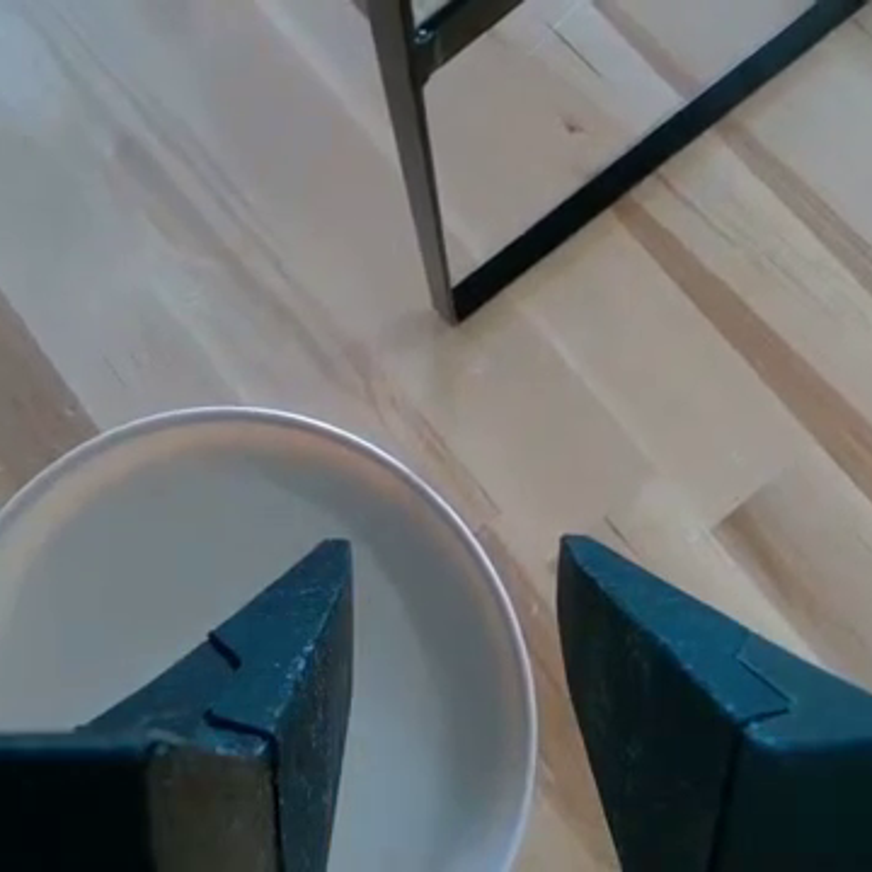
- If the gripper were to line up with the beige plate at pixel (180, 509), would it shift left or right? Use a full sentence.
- The side of the gripper that the beige plate at pixel (180, 509) is on is the left.
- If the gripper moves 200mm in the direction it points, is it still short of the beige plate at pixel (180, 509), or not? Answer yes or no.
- no
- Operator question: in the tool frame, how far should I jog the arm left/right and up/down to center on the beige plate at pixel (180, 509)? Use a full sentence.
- The sideways and vertical offset from the gripper's axis to the beige plate at pixel (180, 509) is 78mm to the left and 58mm down.
